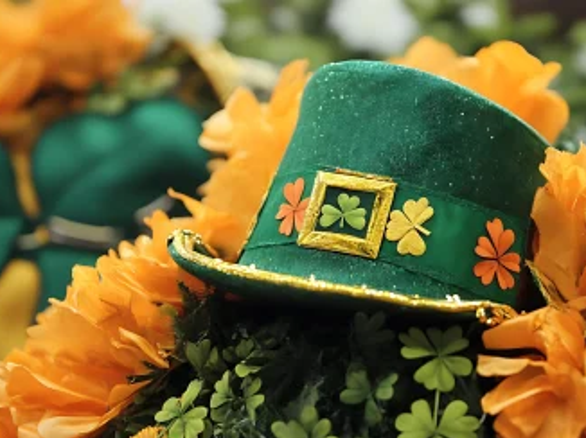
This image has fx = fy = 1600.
**Set the gripper width for the gold square emblem at (347, 212): how wide is it, in millimeters? Answer in JSON.**
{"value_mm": 39}

**Please tell me how long the green leprechaun hat at (389, 198) is. Answer in millimeters. Answer in JSON.**
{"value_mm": 146}

